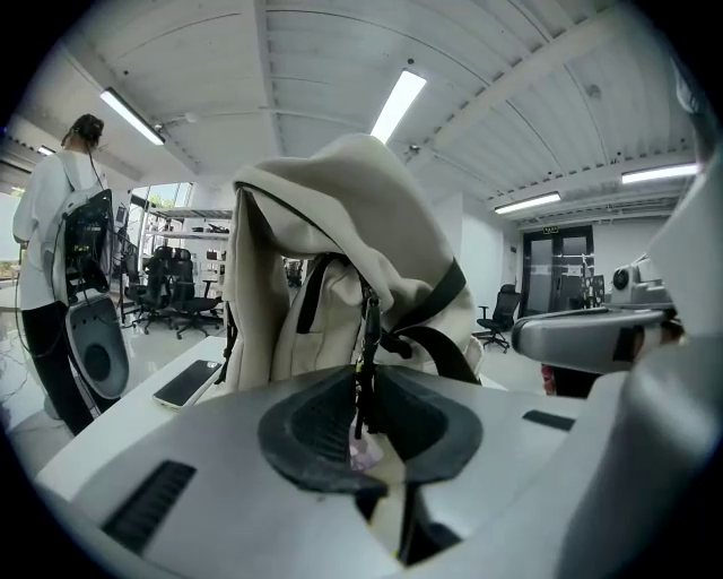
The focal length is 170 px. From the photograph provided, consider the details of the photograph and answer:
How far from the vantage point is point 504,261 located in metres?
3.367

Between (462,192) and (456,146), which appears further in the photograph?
(462,192)

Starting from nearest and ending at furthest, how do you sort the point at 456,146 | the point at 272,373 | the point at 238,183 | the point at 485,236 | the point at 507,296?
1. the point at 238,183
2. the point at 272,373
3. the point at 456,146
4. the point at 507,296
5. the point at 485,236

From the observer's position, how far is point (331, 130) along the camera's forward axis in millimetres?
1808

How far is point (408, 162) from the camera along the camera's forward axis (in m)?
2.279

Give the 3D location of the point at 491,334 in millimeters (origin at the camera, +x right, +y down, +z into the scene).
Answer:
(2485, 948, 2805)

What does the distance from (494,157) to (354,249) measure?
10.094 feet

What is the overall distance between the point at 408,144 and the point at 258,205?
2711mm

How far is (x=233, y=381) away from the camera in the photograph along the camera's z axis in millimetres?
120

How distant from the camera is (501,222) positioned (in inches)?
128.26

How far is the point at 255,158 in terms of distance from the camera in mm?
2286

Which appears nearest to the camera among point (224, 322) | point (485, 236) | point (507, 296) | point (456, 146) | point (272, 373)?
point (272, 373)

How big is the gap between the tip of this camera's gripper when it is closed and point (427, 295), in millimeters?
70

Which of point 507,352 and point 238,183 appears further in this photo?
point 507,352

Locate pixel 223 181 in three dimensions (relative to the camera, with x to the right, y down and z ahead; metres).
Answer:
(-2.823, -2.089, 2.542)

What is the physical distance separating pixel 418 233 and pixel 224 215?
11.504 ft

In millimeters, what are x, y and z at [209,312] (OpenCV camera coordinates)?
(-2585, 458, 2281)

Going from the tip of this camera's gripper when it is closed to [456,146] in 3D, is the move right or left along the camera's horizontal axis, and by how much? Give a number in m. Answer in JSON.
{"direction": "right", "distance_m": 1.258}

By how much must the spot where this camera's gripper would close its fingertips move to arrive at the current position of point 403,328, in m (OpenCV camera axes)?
(0.025, -0.018, 0.027)

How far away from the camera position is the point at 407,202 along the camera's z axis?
0.136 metres

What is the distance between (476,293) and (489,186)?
2.079 meters

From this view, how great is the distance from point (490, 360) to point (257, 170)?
310.6cm

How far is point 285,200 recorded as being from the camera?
10.9 centimetres

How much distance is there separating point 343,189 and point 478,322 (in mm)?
3472

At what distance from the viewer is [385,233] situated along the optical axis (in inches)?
5.42

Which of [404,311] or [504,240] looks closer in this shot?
[404,311]

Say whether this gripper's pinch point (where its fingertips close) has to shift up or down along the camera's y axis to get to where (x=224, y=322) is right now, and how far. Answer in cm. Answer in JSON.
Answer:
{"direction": "down", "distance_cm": 54.7}
